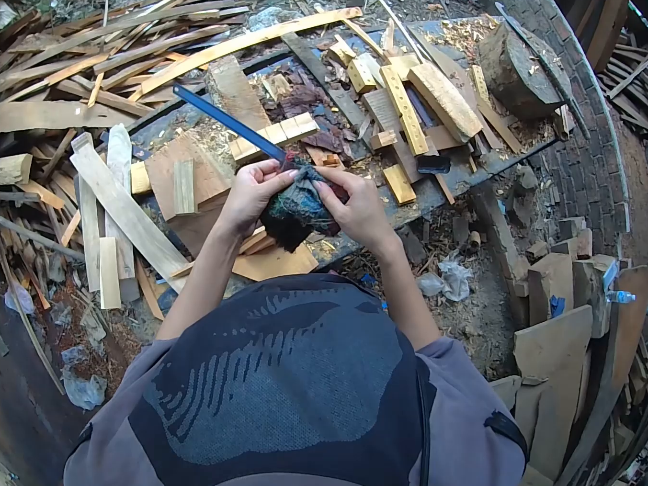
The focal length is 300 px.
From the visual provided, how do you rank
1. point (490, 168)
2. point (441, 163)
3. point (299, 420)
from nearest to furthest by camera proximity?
point (299, 420), point (441, 163), point (490, 168)

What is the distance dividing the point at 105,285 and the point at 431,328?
29.55 inches

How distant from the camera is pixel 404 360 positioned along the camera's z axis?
0.790 feet

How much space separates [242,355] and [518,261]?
6.115ft

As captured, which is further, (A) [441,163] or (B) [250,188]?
(A) [441,163]

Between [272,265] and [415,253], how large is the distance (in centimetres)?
96.6

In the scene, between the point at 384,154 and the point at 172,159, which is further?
the point at 384,154

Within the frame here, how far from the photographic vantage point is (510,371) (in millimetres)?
1650

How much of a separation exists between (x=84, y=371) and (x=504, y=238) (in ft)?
8.46

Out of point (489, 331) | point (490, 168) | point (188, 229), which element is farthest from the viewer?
point (489, 331)

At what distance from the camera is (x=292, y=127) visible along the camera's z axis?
61.4 centimetres

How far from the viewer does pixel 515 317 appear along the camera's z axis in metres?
1.59

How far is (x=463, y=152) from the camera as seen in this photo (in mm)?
874

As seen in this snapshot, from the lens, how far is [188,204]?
0.57 m

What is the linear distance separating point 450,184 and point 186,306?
33.13 inches

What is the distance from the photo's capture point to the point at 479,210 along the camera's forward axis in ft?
5.05

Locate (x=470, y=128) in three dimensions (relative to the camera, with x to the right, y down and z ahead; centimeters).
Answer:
(46.0, -34.5, 77.5)

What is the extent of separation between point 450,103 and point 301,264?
66.3 cm

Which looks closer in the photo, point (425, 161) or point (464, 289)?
point (425, 161)

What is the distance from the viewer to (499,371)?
1653 millimetres

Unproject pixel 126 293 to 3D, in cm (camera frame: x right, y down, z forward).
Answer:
(-54.9, 14.5, 68.3)

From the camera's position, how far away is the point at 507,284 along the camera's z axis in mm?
1561

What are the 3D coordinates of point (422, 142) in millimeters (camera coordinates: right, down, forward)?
(290, -285, 782)
